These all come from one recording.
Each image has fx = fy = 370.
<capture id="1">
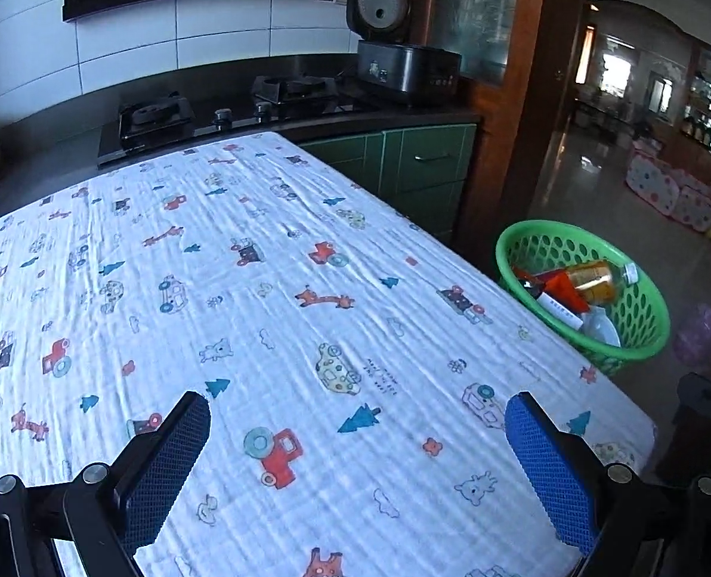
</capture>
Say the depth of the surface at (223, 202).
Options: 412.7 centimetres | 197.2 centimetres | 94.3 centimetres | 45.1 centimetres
45.1 centimetres
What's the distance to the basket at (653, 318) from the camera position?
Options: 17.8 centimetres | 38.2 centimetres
38.2 centimetres
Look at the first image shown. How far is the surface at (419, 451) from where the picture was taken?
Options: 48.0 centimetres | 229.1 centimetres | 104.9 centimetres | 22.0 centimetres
22.0 centimetres
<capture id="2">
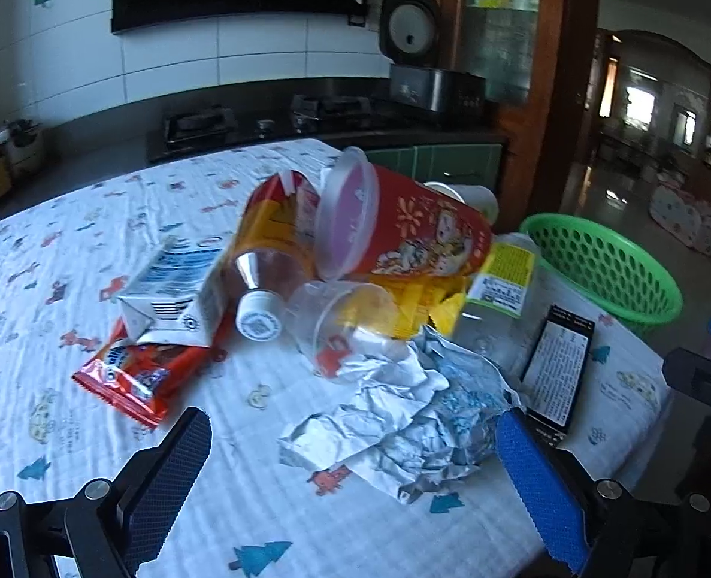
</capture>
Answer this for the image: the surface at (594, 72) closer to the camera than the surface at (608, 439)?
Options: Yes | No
No
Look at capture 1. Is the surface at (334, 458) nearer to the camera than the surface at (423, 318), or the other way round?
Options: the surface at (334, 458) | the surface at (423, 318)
the surface at (334, 458)
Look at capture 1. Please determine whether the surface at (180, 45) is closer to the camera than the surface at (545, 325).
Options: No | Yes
No
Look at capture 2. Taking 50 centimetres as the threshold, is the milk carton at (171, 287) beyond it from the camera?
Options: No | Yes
No
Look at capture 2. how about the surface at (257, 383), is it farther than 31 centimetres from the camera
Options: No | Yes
No
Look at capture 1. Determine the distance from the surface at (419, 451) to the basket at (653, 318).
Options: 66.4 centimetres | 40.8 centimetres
40.8 centimetres
